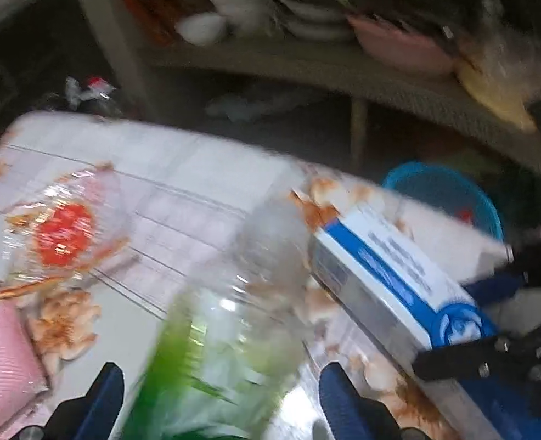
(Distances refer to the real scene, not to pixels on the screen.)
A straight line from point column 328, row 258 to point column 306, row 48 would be 65.0 centimeters long.
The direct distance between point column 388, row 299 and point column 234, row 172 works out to 18.4 centimeters.
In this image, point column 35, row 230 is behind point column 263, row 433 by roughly 12.5 centimeters.
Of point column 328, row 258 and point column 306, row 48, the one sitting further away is point column 306, row 48.
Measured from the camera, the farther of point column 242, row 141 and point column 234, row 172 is point column 242, row 141.
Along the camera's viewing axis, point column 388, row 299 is 17.2 centimeters out.
